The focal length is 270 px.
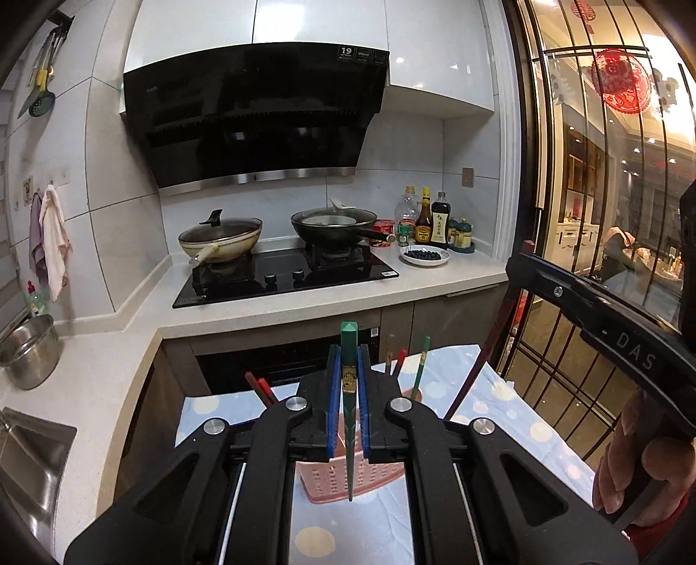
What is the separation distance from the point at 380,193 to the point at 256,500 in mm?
1357

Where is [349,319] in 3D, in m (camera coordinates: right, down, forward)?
(0.002, 0.111, 0.804)

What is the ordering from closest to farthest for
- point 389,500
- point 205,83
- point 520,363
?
point 389,500 < point 205,83 < point 520,363

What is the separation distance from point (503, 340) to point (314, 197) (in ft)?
3.77

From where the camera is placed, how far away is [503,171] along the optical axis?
927 mm

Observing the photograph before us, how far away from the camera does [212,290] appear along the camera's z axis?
2.650 feet

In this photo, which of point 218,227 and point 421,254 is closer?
point 218,227

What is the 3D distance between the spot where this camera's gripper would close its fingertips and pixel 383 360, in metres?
0.85

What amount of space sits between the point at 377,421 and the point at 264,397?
0.23 meters

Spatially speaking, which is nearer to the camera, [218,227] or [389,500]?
[389,500]

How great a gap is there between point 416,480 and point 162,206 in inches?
52.41

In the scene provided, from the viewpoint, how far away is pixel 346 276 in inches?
35.83

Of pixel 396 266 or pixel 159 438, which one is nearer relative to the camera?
pixel 159 438

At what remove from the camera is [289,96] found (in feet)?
2.28

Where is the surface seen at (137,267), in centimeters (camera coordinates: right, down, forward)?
(-75.1, -5.3, 73.8)

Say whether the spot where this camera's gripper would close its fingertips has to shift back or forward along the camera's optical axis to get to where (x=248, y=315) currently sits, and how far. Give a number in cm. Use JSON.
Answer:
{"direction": "forward", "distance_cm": 55.6}

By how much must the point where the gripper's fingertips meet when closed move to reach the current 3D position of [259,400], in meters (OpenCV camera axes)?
(-0.177, 0.200, 0.347)

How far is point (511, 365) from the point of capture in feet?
3.66

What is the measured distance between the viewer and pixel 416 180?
1320 millimetres

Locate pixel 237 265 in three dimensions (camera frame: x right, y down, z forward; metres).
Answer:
(-0.416, -0.063, 0.948)

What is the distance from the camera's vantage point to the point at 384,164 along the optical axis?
1239 mm

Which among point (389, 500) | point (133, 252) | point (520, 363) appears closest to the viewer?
point (389, 500)

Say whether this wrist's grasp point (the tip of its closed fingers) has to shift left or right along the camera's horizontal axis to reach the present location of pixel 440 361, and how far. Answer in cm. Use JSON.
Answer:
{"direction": "right", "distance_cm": 21.9}

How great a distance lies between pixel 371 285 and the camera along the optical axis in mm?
854

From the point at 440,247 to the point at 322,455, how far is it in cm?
119.9

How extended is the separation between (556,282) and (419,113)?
4.436 ft

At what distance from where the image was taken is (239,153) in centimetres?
91.6
